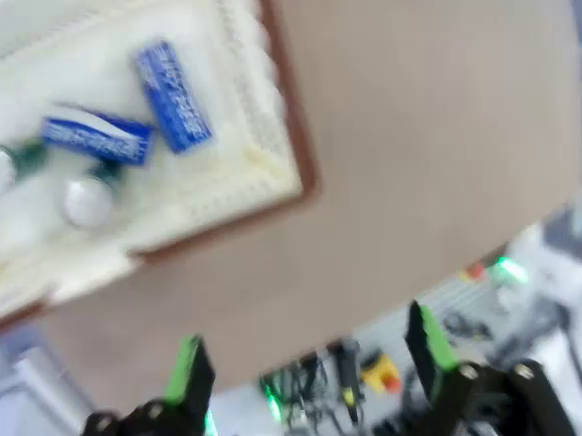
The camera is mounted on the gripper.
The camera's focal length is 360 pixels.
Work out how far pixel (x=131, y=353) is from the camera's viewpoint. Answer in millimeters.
488mm
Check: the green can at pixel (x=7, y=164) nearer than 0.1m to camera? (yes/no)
no
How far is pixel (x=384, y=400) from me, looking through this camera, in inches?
36.0in
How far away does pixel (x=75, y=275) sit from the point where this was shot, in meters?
0.257m
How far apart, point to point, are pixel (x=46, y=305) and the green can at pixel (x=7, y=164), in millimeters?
133mm
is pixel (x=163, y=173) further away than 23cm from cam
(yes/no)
yes
